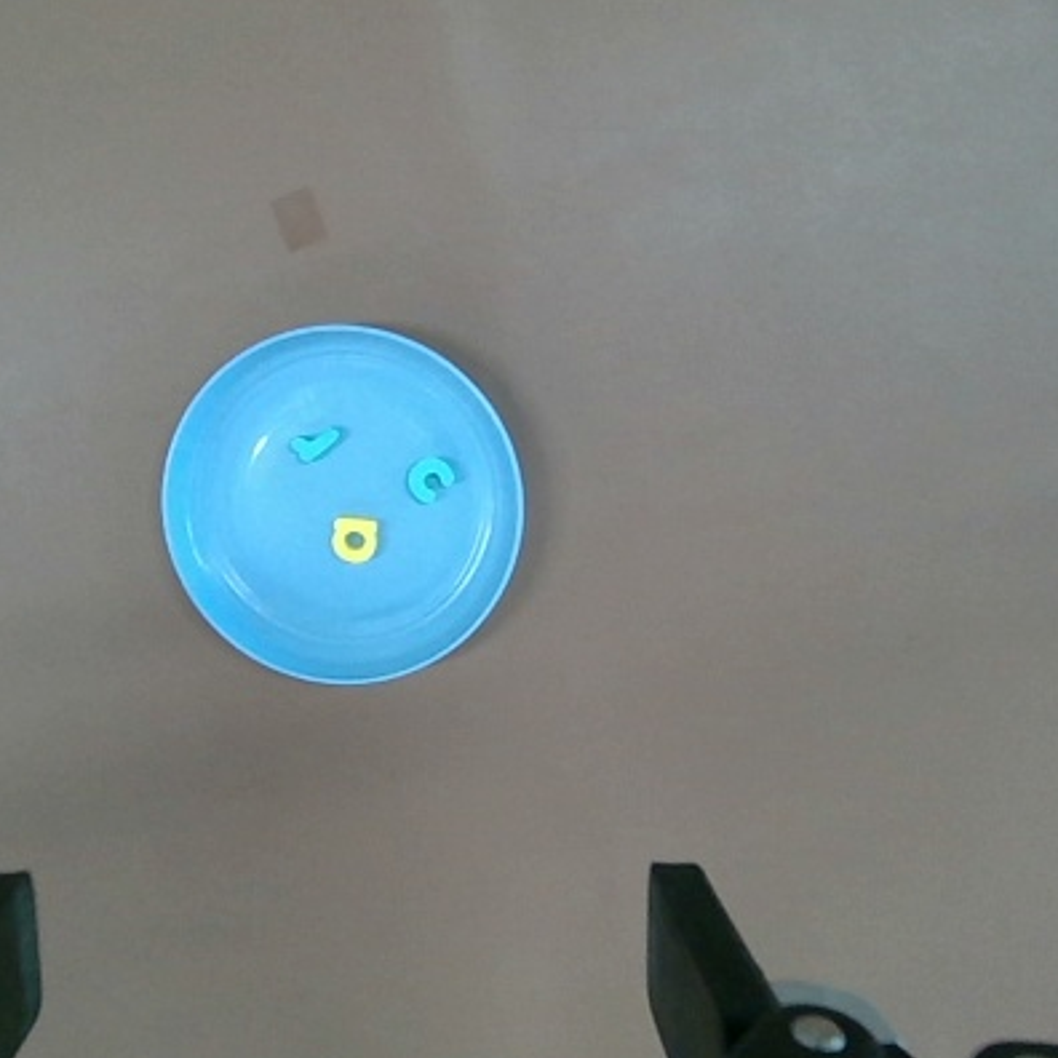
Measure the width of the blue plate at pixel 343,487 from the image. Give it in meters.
Approximately 0.196 meters.

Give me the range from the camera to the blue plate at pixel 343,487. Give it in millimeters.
Somewhere near 579 millimeters.

